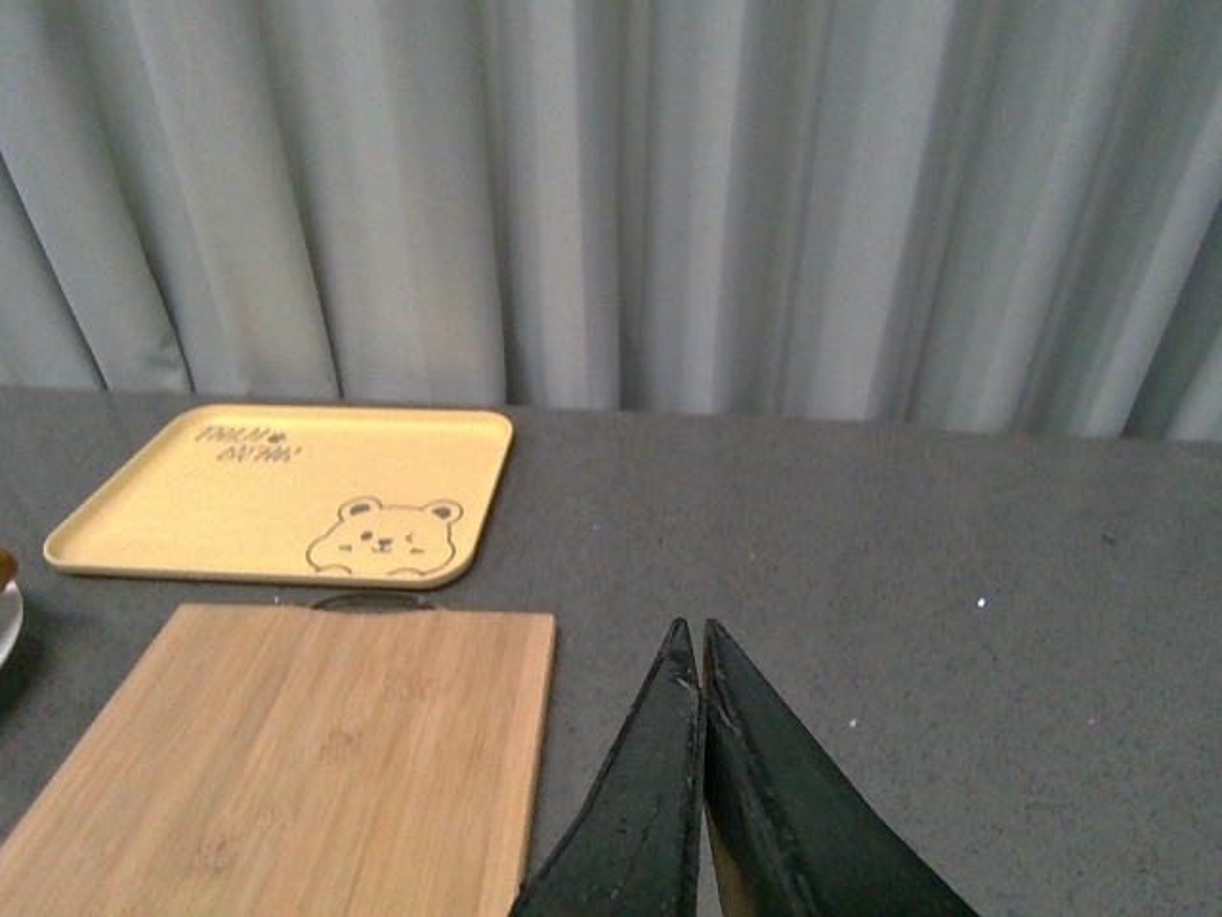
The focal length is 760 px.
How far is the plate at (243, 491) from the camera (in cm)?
59.4
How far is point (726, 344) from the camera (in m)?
0.68
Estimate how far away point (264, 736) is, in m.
0.40
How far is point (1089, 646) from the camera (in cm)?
46.5
